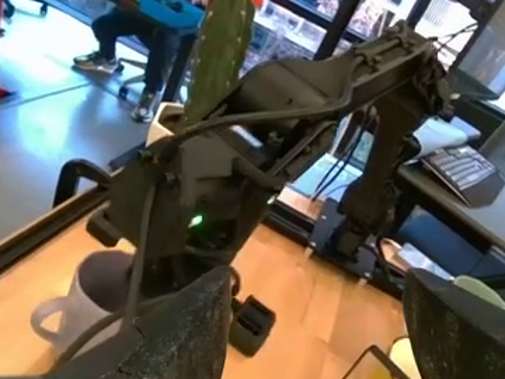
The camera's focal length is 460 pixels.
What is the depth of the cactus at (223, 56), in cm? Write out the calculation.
Real size ≈ 6.8 cm
Edge pixels: (194, 49), (243, 61)
Size in pixels = √((243 - 194)² + (61 - 49)²) = 50 px
Depth = focal length × real size / size in pixels = 460 × 6.8 / 50 = 62.6 cm
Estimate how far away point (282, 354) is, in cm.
58.7
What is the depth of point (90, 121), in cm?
255.4
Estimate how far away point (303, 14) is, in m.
3.418
